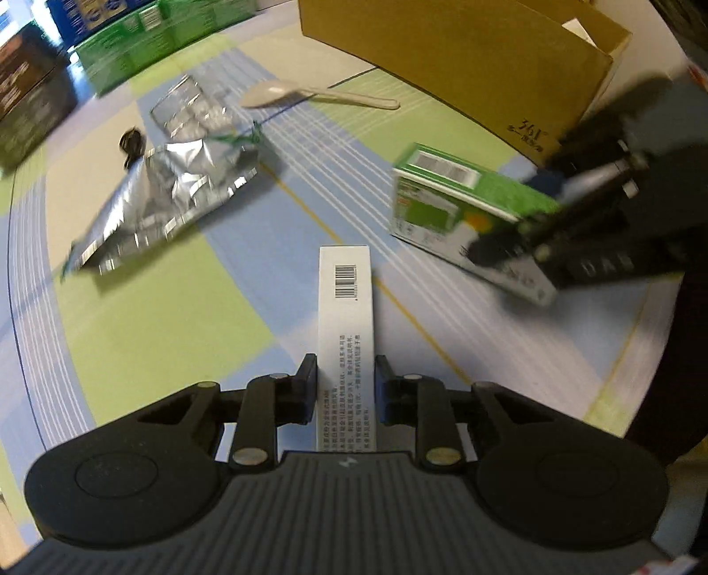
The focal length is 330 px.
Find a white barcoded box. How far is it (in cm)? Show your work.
Location: (345, 334)
Endpoints: (318, 349), (373, 348)
Size in the image = √((373 - 318)² + (349 - 348)²) = 55 px
Actual size ≈ 2.5 cm
Distance from the camera = focal length · actual size / size in the image = 330 · 2.5 / 55 = 15.0 cm
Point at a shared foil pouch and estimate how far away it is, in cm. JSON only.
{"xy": [180, 180], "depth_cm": 20.5}
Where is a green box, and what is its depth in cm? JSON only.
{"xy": [448, 200], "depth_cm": 16.4}
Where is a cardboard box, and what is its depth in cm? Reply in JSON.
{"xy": [505, 63], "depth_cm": 19.3}
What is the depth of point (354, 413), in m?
0.133
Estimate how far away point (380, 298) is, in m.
0.201
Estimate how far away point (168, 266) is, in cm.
21.1
